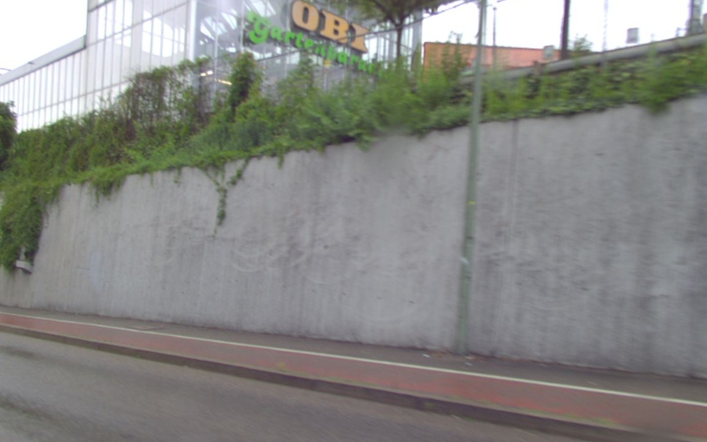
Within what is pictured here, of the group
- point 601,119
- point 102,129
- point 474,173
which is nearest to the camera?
point 601,119

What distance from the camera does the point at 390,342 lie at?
9855 mm

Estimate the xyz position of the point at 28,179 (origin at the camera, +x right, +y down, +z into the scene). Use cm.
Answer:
(-1252, -152, 2349)

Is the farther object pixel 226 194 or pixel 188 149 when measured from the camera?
pixel 188 149

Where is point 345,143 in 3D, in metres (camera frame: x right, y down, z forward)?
(-0.15, -1.38, 11.35)

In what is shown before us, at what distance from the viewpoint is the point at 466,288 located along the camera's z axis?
28.5ft

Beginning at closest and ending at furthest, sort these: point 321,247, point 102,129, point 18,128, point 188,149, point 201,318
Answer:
point 321,247 → point 201,318 → point 188,149 → point 102,129 → point 18,128

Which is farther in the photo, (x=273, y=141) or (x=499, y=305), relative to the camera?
(x=273, y=141)

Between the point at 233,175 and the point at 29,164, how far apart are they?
1434 centimetres

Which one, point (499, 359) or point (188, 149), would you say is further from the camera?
point (188, 149)

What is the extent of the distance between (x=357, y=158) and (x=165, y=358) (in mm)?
6903

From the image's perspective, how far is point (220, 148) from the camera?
48.6ft

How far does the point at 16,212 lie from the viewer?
21.3 m

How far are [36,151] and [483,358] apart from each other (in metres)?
20.8

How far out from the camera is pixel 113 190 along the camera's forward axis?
16.9 m

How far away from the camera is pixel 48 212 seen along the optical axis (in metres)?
19.8

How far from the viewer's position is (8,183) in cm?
2599

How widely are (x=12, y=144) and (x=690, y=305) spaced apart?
27.0 meters

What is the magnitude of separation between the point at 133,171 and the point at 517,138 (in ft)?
37.9

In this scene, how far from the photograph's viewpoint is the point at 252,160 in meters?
13.1

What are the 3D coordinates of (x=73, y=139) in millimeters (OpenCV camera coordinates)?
(-9985, -2830, 21847)

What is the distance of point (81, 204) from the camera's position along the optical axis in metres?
18.2

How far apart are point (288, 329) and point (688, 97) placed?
24.3 ft
